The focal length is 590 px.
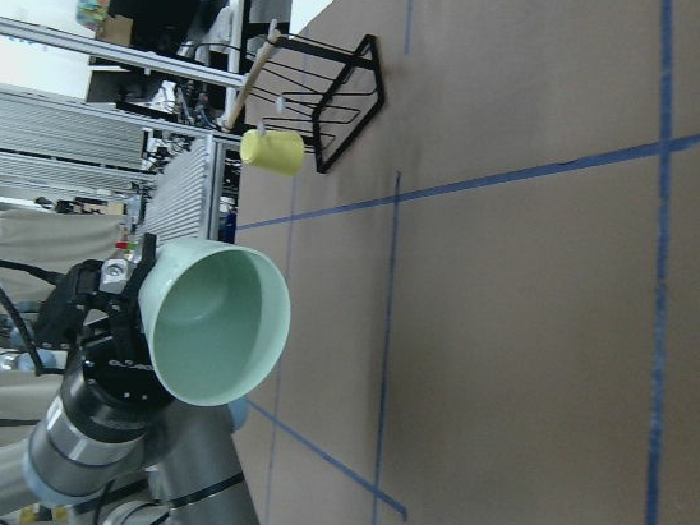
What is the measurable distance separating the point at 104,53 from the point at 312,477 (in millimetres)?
1073

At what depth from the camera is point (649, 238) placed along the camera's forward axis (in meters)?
0.470

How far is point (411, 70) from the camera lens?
812 millimetres

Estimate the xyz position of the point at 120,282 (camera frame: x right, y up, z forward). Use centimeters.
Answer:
(-16.5, -1.5, 42.1)

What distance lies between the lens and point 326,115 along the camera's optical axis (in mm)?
1058

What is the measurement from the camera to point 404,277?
78.1 cm

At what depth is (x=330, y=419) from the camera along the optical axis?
3.084 feet

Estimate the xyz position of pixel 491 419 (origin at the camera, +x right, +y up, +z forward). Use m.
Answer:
(0.144, -0.160, 0.611)

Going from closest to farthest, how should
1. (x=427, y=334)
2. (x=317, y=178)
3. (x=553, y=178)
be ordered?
(x=553, y=178), (x=427, y=334), (x=317, y=178)

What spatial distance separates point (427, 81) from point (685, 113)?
14.97 inches

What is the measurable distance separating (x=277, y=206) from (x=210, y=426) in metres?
0.751

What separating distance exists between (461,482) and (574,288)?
252 millimetres

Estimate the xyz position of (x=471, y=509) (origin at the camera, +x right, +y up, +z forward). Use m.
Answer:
(0.126, -0.256, 0.624)

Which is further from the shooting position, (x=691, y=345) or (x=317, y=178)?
(x=317, y=178)

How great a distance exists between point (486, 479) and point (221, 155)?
1774mm

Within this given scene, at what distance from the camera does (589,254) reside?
0.520 metres

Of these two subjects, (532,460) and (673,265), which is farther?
(532,460)

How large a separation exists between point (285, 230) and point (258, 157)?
0.294m

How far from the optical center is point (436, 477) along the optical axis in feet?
2.245

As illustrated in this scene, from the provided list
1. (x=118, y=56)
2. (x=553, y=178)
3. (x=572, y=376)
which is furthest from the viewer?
(x=118, y=56)

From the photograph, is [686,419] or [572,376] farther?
[572,376]

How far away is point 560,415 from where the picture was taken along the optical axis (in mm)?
533

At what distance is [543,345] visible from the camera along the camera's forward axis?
1.833 ft
